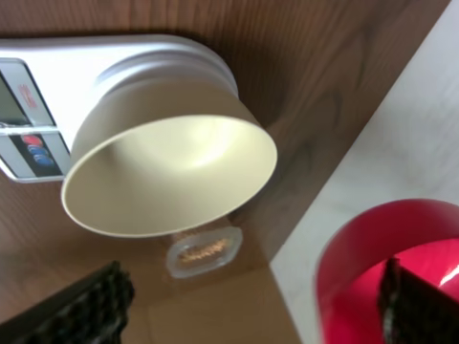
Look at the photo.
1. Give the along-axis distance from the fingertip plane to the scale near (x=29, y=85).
15.7 cm
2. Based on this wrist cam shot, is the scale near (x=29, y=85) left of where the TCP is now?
yes
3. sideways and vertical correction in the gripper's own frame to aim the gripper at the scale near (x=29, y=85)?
left 16.4 cm / up 3.1 cm
